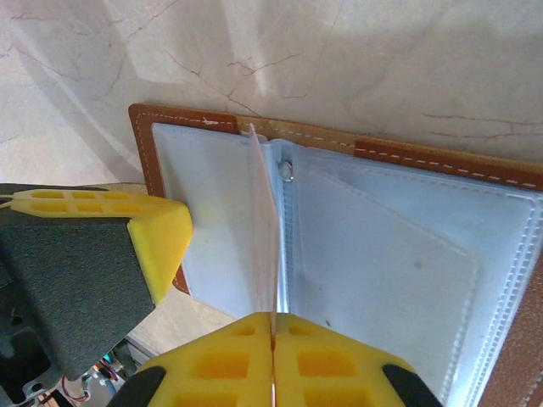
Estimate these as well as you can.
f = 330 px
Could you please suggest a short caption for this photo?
Yellow gripper at an open brown holder

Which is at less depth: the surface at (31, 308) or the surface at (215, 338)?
The surface at (215, 338)

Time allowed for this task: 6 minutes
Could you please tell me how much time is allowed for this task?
The time allowed for this task is 6 minutes.

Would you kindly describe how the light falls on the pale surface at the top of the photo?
The light is uneven there, with brighter patches and soft shadows.

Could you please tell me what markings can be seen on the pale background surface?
It has thin, reddish-brown, vein-like lines running across it.

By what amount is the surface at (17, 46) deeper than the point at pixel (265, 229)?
Around 68mm

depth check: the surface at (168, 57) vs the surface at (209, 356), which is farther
The surface at (168, 57)

